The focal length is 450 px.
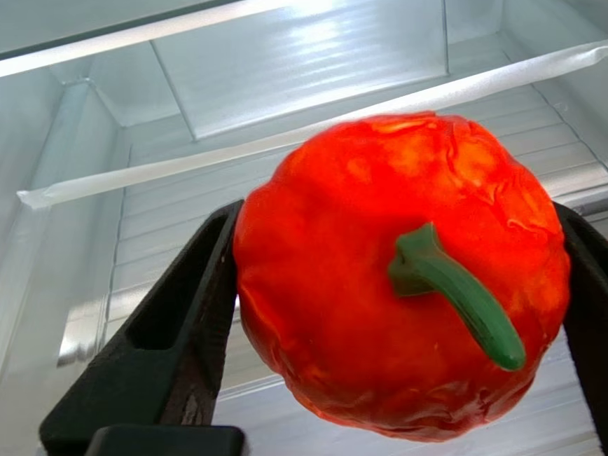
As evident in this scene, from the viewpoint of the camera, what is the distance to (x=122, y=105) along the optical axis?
45.1 centimetres

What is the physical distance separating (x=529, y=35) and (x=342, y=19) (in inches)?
7.33

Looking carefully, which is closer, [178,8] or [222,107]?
[178,8]

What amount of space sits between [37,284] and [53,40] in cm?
16.1

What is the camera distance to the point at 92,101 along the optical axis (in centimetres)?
43.8

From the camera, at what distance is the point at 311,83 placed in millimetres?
423

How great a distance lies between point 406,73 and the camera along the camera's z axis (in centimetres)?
43.3

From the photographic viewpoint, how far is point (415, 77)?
0.436m

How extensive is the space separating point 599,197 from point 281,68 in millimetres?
285

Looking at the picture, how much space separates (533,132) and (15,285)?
39.8 cm

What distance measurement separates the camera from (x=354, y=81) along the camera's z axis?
16.86 inches

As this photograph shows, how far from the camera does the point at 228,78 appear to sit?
41.2 cm

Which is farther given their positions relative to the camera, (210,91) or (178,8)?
(210,91)

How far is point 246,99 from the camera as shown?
42.5 centimetres

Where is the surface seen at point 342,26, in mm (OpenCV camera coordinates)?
(35, -178, 400)

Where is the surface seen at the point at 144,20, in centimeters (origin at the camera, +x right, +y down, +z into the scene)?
(-8.5, -11.2, 25.5)

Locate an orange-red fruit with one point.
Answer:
(396, 276)
